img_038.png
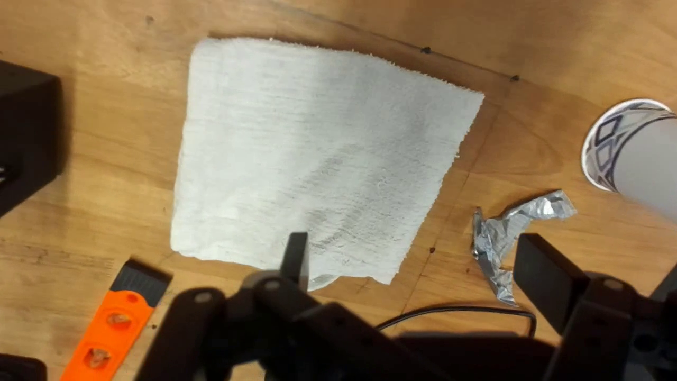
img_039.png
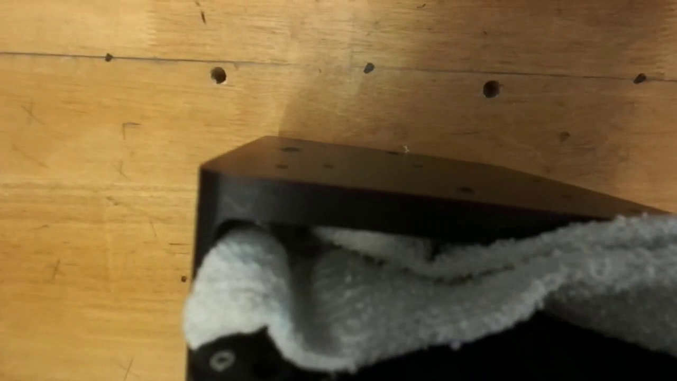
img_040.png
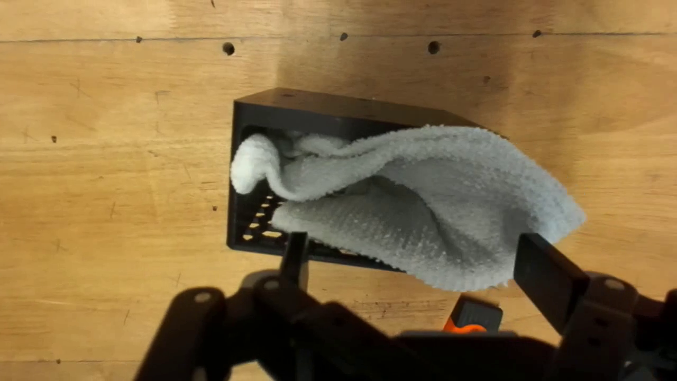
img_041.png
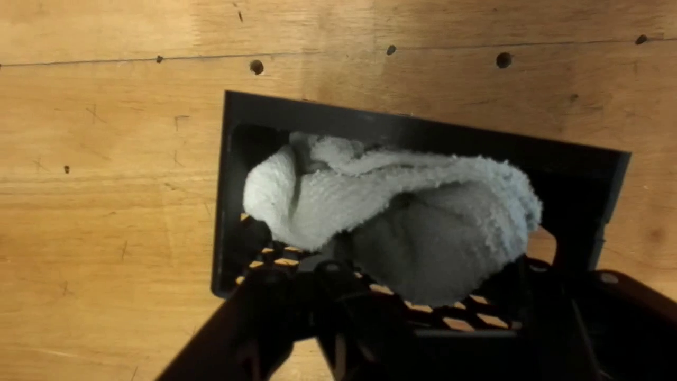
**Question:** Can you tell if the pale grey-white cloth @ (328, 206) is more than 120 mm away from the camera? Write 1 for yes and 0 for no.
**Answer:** 1

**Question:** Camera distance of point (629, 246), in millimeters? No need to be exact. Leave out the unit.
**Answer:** 256

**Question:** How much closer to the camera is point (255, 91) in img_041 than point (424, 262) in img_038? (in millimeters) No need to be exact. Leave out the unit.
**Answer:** 84

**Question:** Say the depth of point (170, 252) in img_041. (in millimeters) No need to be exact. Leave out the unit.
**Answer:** 300

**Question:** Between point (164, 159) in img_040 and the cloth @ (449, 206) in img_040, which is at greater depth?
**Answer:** point (164, 159) in img_040

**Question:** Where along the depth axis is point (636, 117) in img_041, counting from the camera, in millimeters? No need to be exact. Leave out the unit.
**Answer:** 240

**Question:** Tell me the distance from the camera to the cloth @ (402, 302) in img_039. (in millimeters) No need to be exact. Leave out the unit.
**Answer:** 95

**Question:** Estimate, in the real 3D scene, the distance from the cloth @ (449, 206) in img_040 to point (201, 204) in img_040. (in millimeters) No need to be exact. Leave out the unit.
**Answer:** 233

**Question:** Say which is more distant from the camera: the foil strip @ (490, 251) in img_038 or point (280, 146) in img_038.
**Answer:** foil strip @ (490, 251) in img_038

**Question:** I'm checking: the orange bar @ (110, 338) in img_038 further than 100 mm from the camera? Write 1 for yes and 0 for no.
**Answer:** 1

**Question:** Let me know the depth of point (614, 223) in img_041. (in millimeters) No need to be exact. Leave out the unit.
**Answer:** 254

